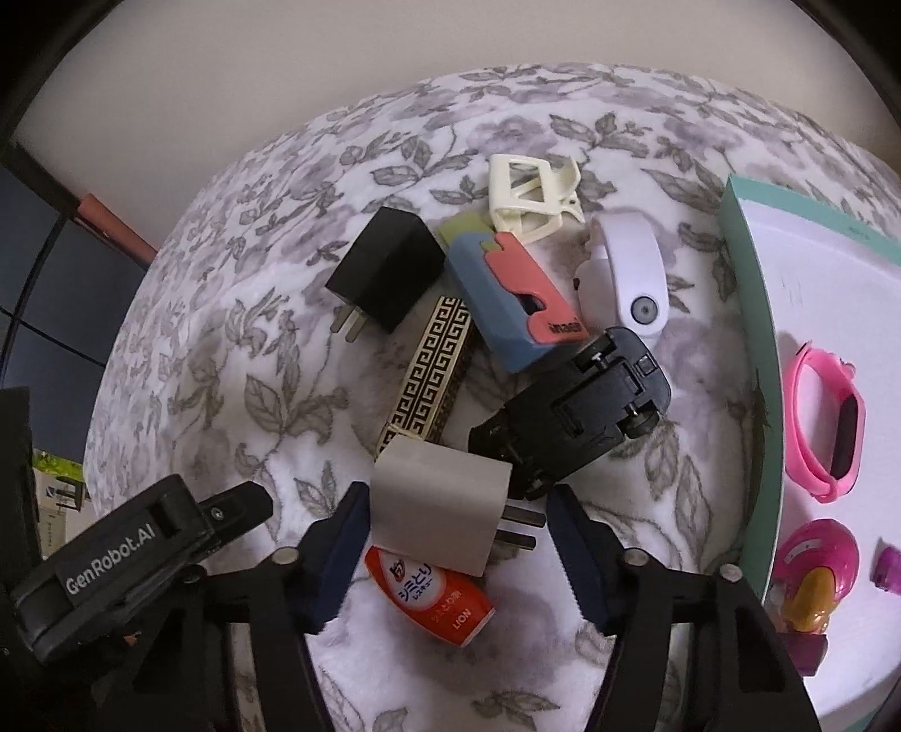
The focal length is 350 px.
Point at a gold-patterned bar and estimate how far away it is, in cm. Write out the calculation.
Pixel: (431, 375)
Edges: (407, 370), (457, 392)
Span in pixels = sqrt((457 - 407)**2 + (392 - 370)**2) = 55 px
Physical span ~ 2.3 cm
Distance = focal length * physical span / span in pixels = 350 * 2.3 / 55 = 14.6 cm
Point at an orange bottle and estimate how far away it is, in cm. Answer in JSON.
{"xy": [431, 597], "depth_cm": 10.6}
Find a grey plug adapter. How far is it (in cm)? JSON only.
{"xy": [442, 507], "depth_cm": 10.0}
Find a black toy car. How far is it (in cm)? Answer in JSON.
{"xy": [575, 417], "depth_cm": 10.6}
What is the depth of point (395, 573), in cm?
11.1
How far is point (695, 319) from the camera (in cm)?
12.5
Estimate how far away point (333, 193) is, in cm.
24.8
